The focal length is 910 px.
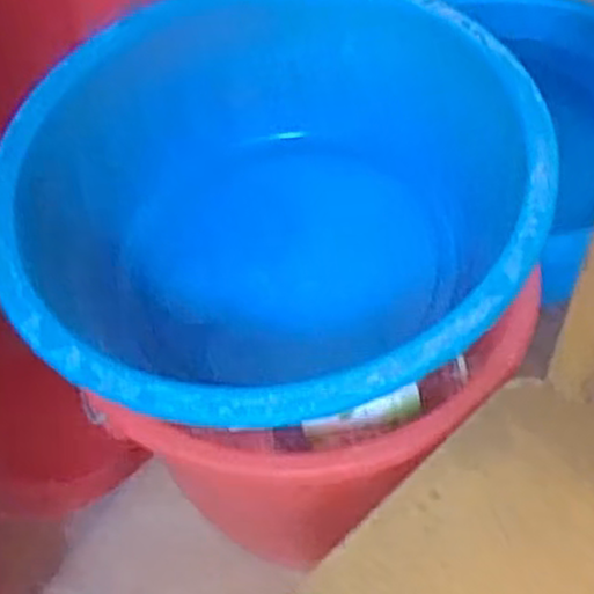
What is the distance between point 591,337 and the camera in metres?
0.490

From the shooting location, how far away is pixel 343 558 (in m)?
0.486

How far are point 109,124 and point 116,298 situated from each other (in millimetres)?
127

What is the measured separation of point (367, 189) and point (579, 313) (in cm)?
27.5

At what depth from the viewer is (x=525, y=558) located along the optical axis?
47.8 centimetres

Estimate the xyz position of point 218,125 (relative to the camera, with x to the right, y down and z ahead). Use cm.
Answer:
(-6.1, -13.4, 71.1)

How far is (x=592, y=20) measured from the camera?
1018mm

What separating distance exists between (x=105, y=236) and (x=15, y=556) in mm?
344

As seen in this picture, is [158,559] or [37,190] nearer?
[37,190]

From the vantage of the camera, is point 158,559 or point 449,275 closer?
point 449,275

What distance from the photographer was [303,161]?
728 millimetres

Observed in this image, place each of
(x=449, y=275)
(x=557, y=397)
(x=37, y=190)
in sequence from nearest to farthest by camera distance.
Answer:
(x=557, y=397) → (x=37, y=190) → (x=449, y=275)

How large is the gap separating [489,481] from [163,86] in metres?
0.373

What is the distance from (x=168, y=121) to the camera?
691 mm

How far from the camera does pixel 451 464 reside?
515mm

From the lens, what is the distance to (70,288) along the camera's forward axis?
617 millimetres

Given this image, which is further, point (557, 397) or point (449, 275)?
point (449, 275)

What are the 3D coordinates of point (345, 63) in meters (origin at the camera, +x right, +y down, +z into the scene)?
(0.038, -0.181, 0.699)

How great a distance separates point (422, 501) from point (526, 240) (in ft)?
0.517

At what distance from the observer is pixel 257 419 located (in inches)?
18.76

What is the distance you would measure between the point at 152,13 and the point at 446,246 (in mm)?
279

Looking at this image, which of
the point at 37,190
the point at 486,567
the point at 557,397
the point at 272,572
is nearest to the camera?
the point at 486,567

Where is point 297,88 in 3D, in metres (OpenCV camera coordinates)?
(0.000, -0.163, 0.709)
